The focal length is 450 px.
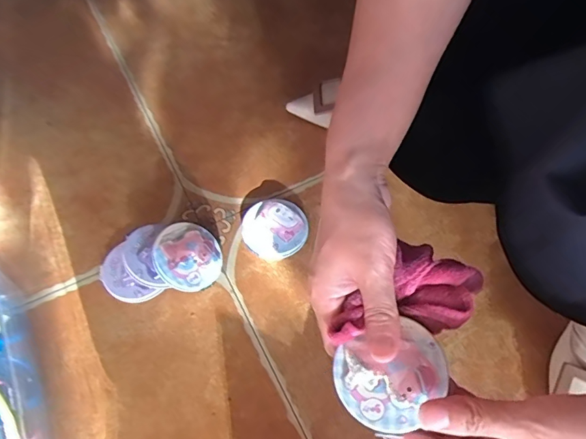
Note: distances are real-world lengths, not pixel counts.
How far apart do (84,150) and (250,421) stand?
1.257 ft

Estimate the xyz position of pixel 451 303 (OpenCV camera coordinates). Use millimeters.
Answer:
(103, 54, 293)

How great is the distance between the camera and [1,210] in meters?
0.515

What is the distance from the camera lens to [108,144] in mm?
568

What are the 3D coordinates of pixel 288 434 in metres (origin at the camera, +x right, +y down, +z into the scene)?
(-0.004, 0.187, 0.392)

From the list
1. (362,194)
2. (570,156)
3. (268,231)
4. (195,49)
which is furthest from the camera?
(195,49)

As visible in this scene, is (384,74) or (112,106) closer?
(384,74)

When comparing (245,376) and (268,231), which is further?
(268,231)

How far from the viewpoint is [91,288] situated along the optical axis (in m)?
0.461

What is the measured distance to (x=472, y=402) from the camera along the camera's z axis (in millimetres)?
252

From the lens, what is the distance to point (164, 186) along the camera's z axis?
53.1 cm

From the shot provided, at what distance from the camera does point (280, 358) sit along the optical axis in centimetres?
42.2

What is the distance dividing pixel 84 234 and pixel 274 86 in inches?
12.03

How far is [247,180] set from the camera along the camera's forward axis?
0.533m

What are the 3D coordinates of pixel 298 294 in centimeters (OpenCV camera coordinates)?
(0.5, 7.6, 45.6)

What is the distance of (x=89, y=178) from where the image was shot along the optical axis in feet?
1.779

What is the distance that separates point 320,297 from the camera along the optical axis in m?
0.301

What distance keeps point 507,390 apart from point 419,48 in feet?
1.022

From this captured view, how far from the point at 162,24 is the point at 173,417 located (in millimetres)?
561

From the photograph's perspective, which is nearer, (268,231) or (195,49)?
(268,231)

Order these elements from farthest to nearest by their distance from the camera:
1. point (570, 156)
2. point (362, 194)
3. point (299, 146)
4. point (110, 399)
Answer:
1. point (299, 146)
2. point (110, 399)
3. point (362, 194)
4. point (570, 156)

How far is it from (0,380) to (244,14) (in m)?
0.589

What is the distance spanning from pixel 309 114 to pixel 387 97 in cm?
27.2
